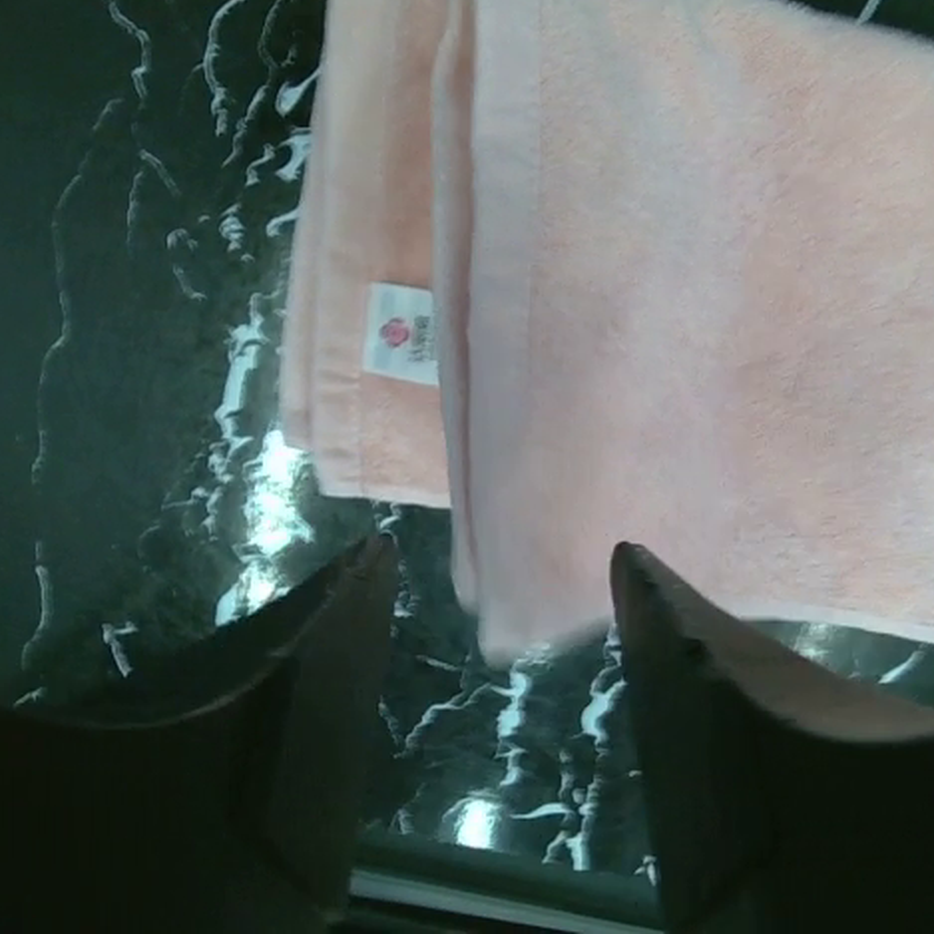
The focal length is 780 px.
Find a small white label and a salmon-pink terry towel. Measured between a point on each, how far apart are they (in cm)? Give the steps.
Small white label: pixel (401, 311), depth ≈ 24.5 cm
Salmon-pink terry towel: pixel (791, 275), depth ≈ 23.6 cm
Gap across the image ≈ 12.1 cm
Depth gap = 24.5 - 23.6 = 0.9 cm
Straight-line distance = √(gap across the image² + depth gap²) = √(12.1² + 0.9²) = 12.1 cm
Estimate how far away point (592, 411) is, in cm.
24.1
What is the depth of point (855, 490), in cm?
25.2
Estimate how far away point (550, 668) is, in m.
0.30
